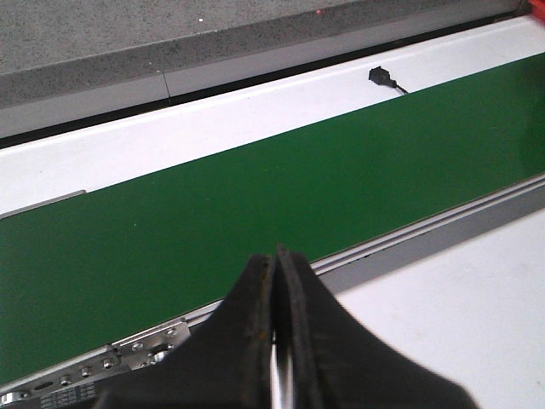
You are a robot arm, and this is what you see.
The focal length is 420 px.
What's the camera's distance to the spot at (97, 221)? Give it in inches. 14 in.
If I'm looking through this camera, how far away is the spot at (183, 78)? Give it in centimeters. 56 cm.
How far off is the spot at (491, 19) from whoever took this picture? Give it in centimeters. 69 cm.
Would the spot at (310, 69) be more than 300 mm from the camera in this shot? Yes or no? Yes.
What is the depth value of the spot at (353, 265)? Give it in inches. 16 in.
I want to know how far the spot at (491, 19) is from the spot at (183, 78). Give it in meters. 0.51 m.
